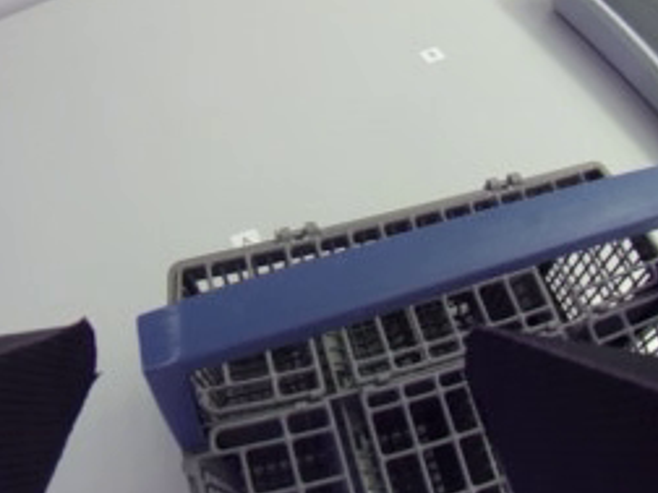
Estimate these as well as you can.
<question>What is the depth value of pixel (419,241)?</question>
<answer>Roughly 5.7 inches.</answer>
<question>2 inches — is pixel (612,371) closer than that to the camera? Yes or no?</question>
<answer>no</answer>
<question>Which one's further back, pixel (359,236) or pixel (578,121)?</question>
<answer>Pixel (578,121) is the farther one.</answer>
